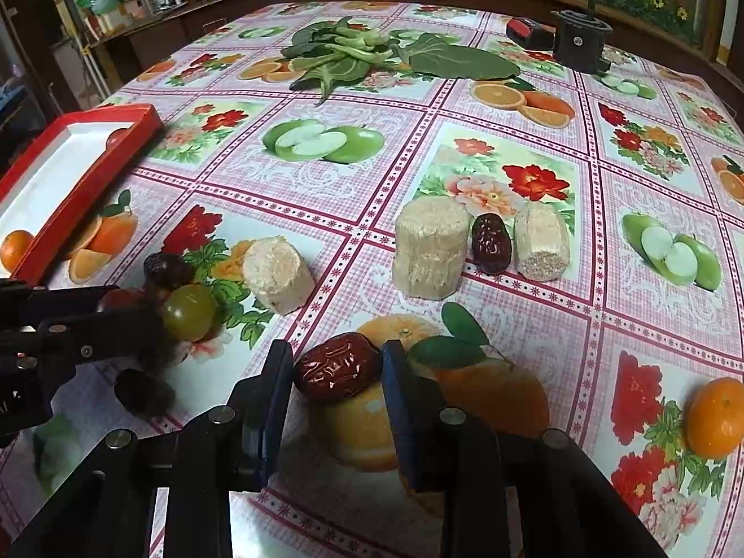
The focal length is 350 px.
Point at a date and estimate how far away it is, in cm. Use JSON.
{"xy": [338, 366], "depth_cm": 11.1}
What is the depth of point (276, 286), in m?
0.133
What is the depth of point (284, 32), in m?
0.404
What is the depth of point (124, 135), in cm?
22.9
